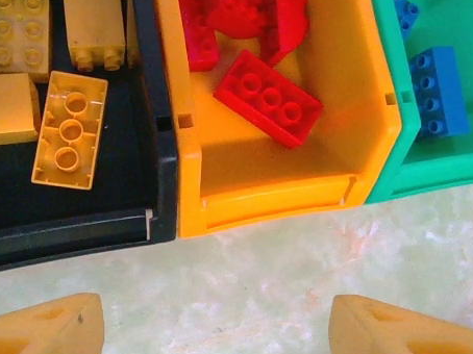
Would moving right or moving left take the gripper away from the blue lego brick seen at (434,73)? left
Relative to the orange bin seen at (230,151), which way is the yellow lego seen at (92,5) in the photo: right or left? left
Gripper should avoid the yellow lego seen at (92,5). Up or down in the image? down
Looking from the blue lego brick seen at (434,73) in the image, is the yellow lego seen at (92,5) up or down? up
